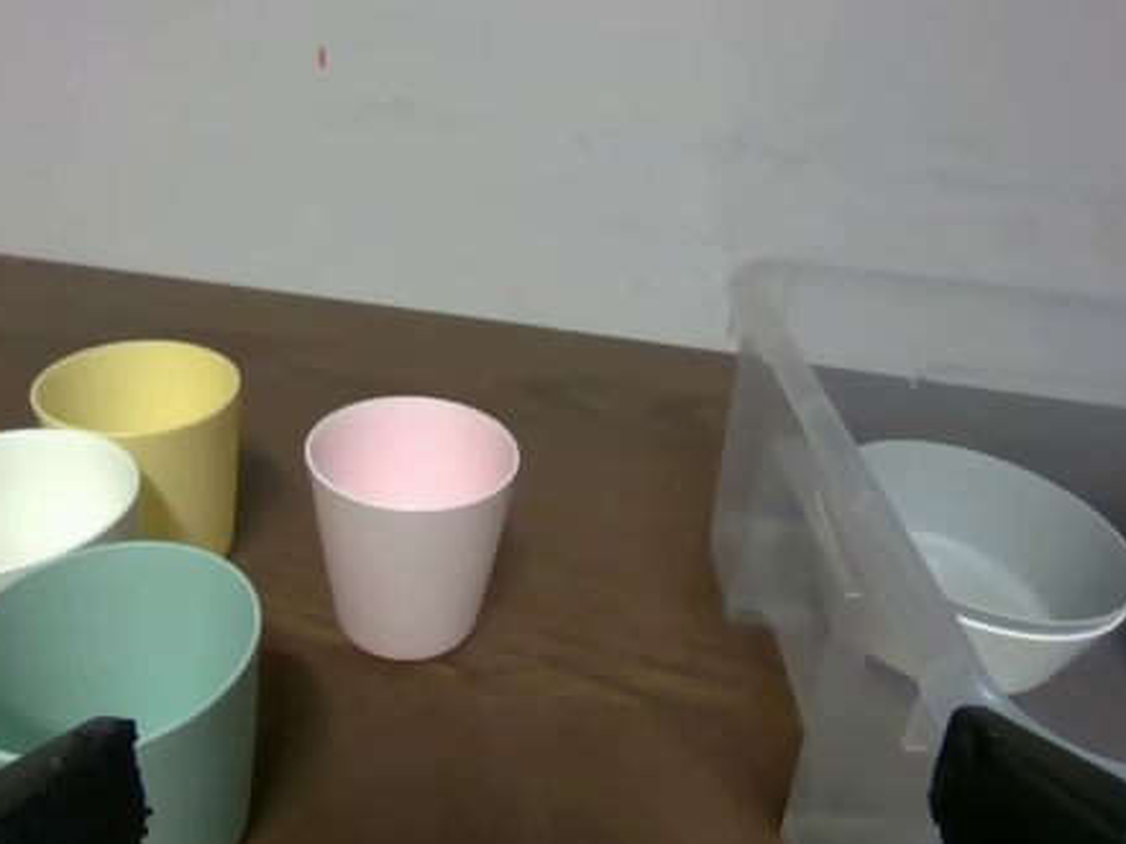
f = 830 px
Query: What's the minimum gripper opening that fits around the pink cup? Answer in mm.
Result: 66
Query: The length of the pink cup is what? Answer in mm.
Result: 104
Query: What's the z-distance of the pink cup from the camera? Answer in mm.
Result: 278
